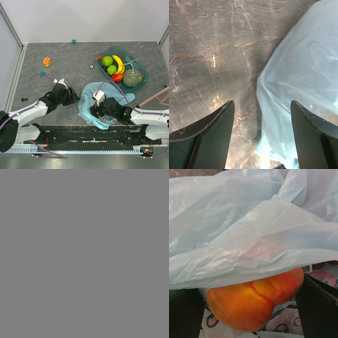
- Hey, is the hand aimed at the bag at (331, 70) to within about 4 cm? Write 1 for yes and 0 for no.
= 0
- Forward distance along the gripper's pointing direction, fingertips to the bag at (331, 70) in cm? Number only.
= 1.6
